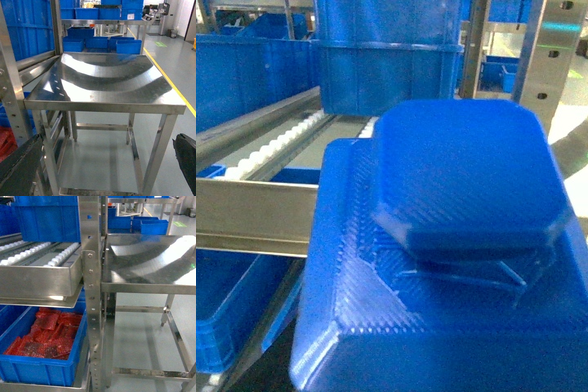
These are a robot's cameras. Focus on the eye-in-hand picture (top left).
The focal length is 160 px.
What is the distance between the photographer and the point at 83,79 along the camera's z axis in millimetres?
728

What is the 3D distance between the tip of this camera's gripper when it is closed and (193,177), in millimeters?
49

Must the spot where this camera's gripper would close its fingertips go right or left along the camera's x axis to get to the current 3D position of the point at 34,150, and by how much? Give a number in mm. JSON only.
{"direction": "left", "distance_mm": 39}

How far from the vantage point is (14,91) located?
48.9cm

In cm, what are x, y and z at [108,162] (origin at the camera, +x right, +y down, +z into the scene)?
(8.1, 50.6, 127.2)

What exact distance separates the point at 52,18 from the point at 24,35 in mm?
284

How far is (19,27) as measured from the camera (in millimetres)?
741

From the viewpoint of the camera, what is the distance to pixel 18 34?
29.51 inches

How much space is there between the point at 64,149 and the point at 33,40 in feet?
2.77

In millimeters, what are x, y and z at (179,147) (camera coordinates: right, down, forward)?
(48, 29, 97)

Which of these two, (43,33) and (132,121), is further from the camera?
(132,121)

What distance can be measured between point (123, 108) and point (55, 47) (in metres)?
0.71

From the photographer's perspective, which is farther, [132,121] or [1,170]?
[132,121]

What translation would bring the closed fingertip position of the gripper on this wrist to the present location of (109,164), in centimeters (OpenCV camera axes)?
(8.0, 49.1, 115.5)

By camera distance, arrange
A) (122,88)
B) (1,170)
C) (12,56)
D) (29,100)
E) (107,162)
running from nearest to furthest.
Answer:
(1,170) → (12,56) → (29,100) → (122,88) → (107,162)

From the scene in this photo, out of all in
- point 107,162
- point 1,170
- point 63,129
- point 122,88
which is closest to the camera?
point 1,170

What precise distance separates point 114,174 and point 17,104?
0.94m

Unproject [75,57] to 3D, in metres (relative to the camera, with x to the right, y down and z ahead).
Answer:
(-0.137, -0.247, 1.011)

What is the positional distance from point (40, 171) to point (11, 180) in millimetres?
764

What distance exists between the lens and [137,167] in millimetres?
1015

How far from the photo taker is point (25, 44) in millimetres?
777

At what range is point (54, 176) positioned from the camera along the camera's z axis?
78.7 cm

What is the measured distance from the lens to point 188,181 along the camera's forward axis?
90 mm

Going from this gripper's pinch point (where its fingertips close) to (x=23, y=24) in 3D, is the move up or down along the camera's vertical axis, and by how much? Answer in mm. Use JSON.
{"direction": "up", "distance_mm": 360}

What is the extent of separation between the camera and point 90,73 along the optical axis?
31.13 inches

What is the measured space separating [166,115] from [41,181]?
63.4 centimetres

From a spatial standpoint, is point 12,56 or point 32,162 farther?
point 12,56
